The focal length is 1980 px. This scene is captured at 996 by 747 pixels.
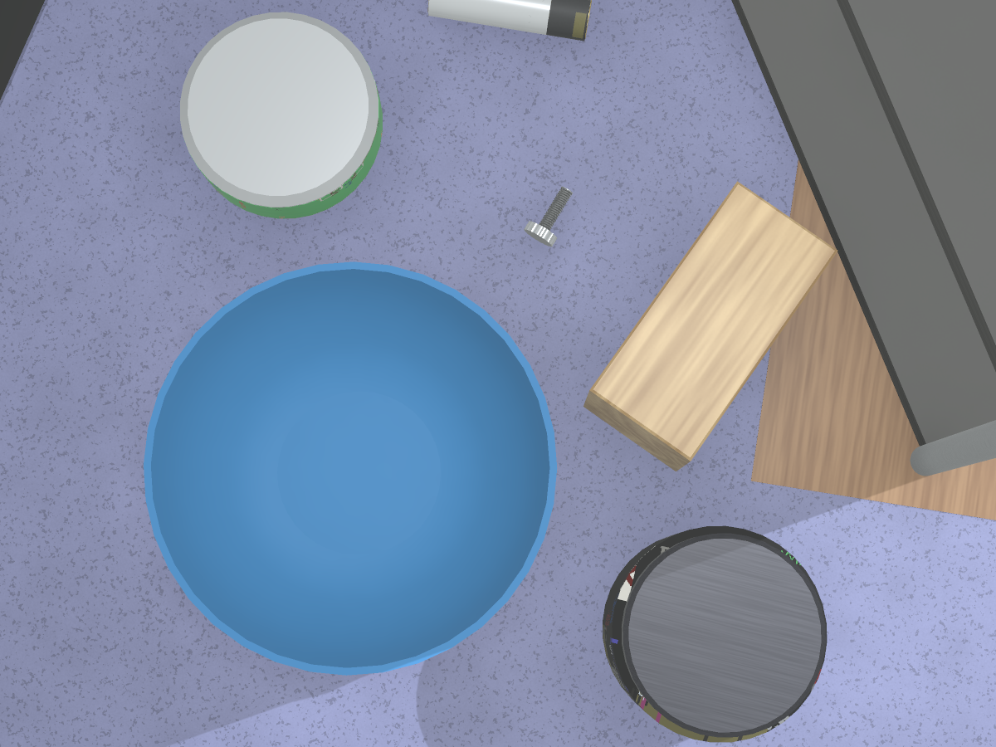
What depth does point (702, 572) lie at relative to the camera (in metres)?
0.744

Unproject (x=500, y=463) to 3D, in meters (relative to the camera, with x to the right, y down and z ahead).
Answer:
(0.001, 0.038, 0.838)

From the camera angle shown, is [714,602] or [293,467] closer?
[714,602]

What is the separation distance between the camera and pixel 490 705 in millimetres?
845

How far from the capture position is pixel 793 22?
33.91 inches

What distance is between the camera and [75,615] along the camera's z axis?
0.851 metres

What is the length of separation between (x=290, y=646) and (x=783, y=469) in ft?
0.737

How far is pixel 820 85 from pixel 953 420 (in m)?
0.156

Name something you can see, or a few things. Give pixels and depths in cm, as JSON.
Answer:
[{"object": "can", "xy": [281, 114], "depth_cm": 83.8}, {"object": "bolt", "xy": [549, 219], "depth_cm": 85.8}]

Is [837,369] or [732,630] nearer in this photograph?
[732,630]

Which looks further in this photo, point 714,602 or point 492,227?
point 492,227

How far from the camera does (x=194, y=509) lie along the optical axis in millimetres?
828

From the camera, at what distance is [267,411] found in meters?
0.853

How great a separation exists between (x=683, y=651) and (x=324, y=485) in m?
0.191

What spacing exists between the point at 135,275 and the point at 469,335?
0.506 ft

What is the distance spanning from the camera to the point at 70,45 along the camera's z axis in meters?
0.878

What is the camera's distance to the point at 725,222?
79.2 cm

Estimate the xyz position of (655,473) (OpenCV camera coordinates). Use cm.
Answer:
(6.8, 4.3, 85.5)
